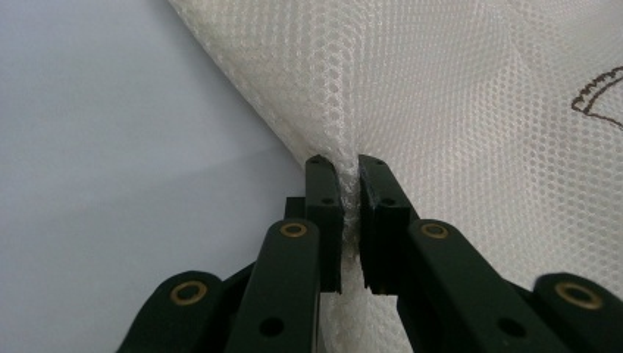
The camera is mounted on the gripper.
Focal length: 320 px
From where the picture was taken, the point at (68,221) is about 4.0 inches away.
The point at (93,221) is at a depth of 4.1 inches.
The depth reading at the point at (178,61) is 5.0 inches.
